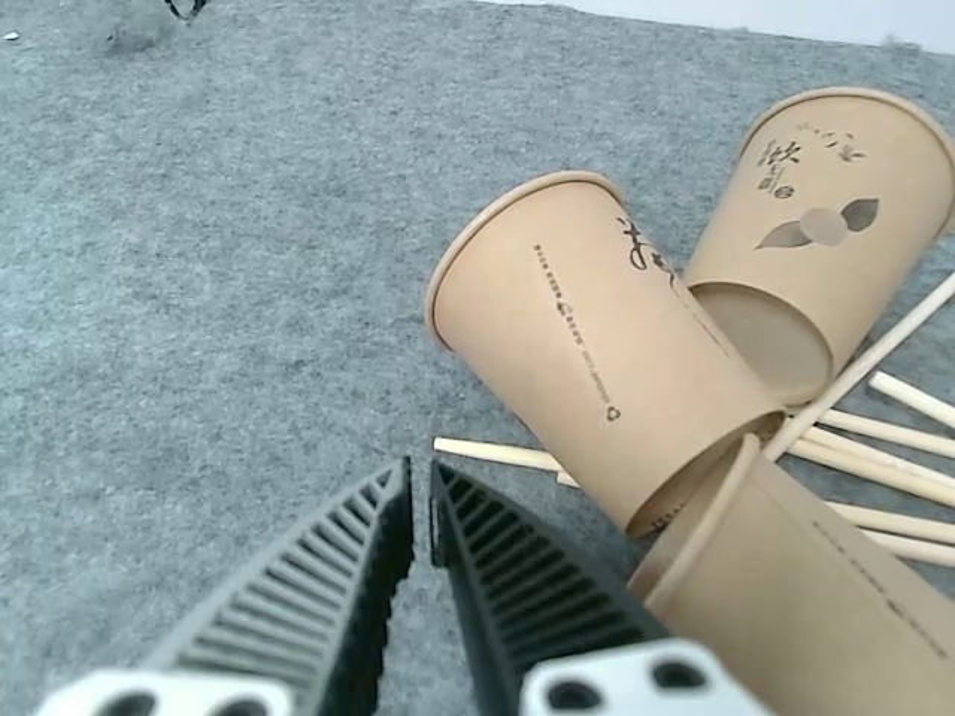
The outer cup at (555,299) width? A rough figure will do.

Around 6 cm

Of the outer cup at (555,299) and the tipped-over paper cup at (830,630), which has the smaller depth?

The tipped-over paper cup

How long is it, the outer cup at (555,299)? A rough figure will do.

Around 9 cm

